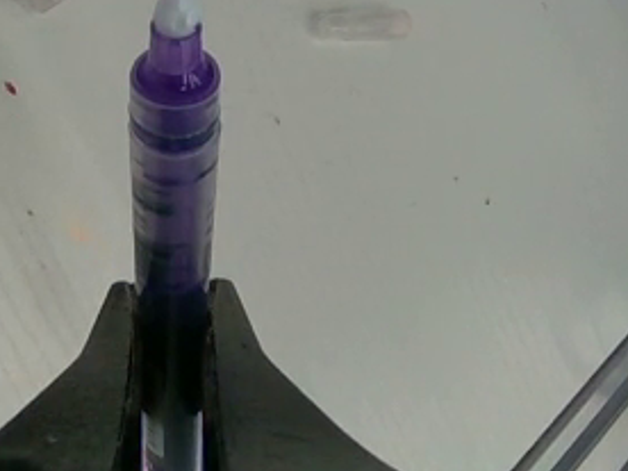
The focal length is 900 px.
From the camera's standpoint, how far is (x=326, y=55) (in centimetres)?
27.3

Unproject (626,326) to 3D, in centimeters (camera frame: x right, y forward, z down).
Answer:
(12.6, 38.8, 3.7)

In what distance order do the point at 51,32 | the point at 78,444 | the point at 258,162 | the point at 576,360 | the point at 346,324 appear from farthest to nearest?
the point at 576,360, the point at 346,324, the point at 258,162, the point at 51,32, the point at 78,444

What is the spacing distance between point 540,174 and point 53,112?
0.646 ft

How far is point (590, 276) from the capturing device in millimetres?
370

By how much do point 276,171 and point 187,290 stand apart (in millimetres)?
151

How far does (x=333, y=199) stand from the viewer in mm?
278

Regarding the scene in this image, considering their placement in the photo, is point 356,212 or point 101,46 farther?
point 356,212

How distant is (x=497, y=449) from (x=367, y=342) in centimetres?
7.9

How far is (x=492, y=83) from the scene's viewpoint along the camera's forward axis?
0.325 m

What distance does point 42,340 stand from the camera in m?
0.217

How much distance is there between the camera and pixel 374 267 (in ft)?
0.956

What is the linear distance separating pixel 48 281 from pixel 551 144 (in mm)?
209

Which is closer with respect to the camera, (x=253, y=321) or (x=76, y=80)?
(x=76, y=80)

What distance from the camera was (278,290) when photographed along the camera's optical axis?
26.6cm

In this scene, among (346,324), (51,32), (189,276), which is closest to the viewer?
(189,276)

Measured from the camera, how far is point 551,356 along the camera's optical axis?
356mm

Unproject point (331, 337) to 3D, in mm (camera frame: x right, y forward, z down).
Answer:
(4, 281, 31)

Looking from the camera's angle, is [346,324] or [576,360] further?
[576,360]

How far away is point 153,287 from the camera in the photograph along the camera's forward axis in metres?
0.114

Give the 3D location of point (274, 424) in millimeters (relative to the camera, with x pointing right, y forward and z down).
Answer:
(-4, 89, 18)

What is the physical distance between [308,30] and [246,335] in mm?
167

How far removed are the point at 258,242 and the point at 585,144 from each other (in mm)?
164
